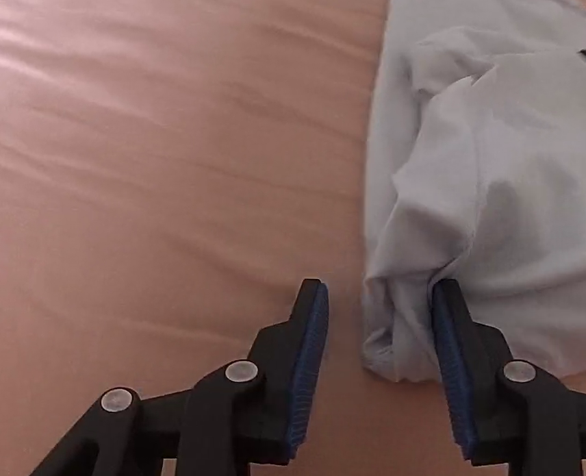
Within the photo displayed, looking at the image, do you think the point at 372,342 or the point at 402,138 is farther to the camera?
the point at 402,138

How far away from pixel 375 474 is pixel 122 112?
16.4 centimetres

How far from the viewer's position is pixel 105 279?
0.14m

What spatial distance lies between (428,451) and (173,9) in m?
0.23

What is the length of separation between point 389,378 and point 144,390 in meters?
0.08

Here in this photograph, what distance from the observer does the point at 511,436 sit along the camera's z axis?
6.4 centimetres

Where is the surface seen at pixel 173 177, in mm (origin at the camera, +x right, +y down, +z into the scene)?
(-45, -21, 152)

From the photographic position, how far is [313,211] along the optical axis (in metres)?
0.15

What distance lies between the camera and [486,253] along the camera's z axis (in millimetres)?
118

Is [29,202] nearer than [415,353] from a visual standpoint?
No

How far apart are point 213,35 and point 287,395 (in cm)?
16.9

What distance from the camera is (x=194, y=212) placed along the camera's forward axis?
0.15m

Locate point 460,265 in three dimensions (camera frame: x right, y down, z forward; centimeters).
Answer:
(4.7, 0.9, 11.4)

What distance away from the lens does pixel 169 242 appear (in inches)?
5.60

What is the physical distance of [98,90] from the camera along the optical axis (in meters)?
0.17

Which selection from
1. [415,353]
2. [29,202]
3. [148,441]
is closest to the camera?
[148,441]

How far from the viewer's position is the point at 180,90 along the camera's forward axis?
169 millimetres

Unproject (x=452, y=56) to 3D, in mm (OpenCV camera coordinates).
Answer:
(70, -81, 166)

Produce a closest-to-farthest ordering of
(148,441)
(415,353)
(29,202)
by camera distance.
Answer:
(148,441)
(415,353)
(29,202)

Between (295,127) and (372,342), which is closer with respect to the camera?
(372,342)

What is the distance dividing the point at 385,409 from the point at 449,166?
0.261 ft

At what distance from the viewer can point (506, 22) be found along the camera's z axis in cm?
19.1

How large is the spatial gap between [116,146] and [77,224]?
0.04 meters
